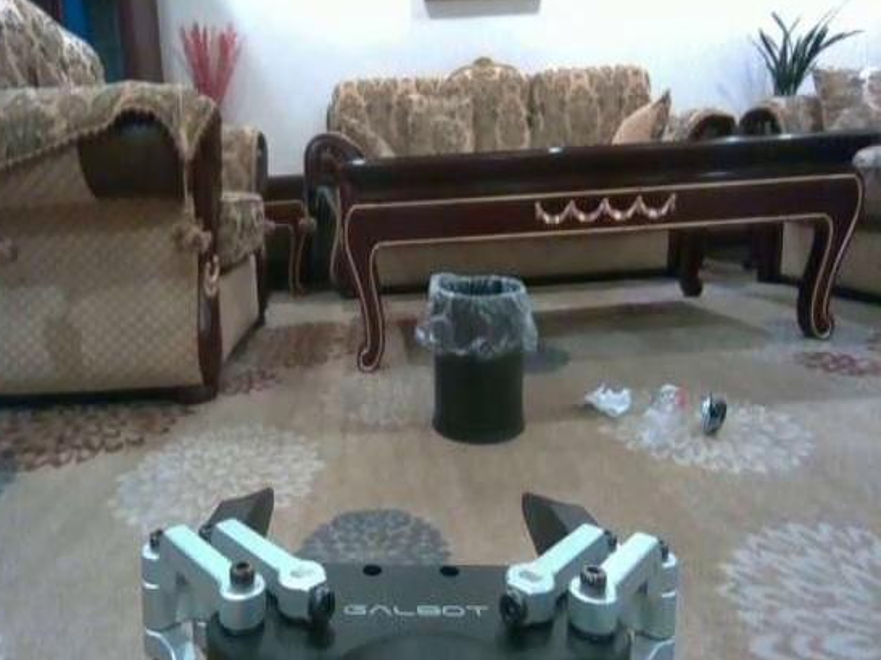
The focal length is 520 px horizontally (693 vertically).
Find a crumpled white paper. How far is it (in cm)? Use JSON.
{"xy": [606, 401], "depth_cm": 128.3}
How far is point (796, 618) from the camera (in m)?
0.676
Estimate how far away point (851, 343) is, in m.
1.648
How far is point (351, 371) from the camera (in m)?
1.686
